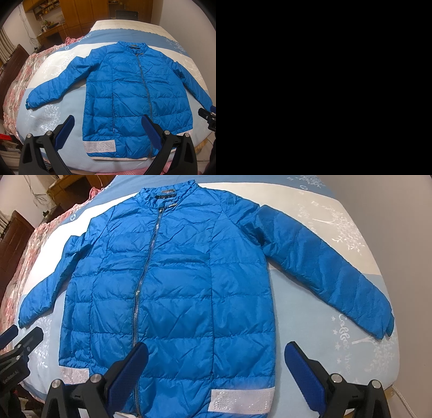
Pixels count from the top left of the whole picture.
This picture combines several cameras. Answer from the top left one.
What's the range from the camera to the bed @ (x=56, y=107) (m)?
0.308 m
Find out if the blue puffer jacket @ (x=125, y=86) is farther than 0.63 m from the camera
No
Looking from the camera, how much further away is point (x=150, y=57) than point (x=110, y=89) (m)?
0.090 m
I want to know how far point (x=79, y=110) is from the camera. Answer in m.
0.291 m
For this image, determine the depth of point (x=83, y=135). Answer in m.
0.218 m
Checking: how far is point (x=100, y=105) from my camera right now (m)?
0.273 m
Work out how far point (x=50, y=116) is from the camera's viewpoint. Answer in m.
0.289 m
